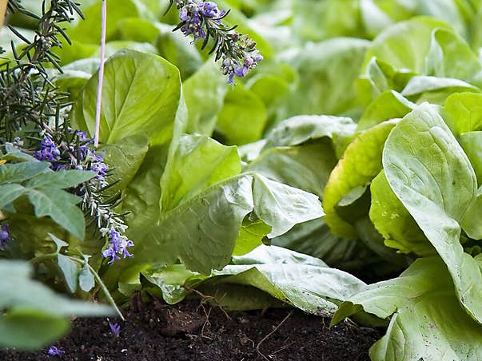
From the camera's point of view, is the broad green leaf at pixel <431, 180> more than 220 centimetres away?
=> no
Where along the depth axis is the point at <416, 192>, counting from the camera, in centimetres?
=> 108.7 centimetres
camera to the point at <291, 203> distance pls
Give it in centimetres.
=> 115.6 centimetres
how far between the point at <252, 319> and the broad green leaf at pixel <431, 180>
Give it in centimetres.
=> 19.9 centimetres
